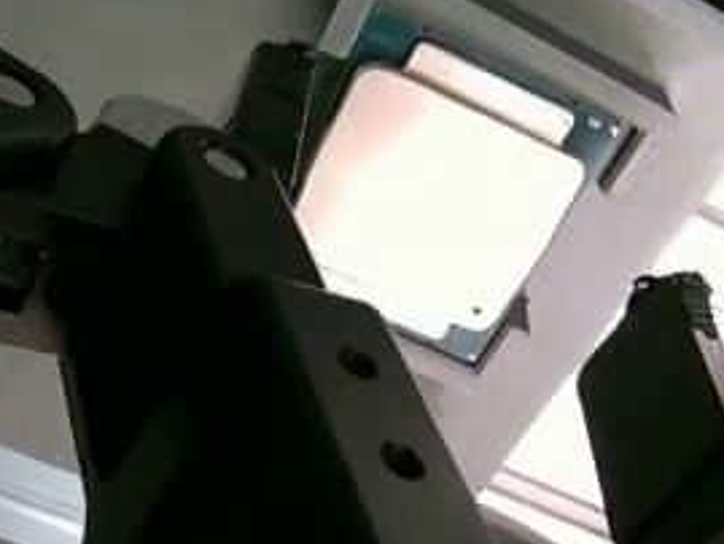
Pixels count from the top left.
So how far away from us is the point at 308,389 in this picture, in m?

0.086 m from the camera.

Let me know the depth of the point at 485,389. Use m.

Somewhere near 0.220 m.

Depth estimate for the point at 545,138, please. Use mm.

About 179 mm from the camera.

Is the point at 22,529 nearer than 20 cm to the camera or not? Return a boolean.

False

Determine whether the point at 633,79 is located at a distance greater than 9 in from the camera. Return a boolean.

False

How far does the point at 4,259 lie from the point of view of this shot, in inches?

It's roughly 4.2 in from the lens.

